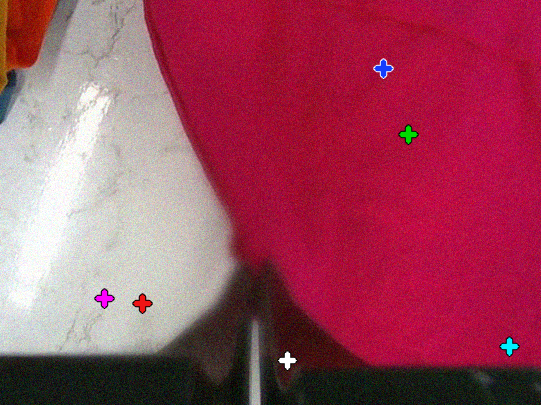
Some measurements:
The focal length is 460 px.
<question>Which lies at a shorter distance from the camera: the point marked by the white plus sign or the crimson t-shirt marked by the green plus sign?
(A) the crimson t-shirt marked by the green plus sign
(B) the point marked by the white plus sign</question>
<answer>B</answer>
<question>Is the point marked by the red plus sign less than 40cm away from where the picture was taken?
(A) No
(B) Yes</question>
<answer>B</answer>
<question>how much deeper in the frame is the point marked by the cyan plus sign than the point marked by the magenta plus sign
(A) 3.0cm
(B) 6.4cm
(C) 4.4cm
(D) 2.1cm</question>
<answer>B</answer>
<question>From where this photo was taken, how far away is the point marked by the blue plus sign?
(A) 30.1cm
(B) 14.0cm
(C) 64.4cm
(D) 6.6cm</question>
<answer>A</answer>
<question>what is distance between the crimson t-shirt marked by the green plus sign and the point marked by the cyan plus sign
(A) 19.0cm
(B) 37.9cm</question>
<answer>A</answer>
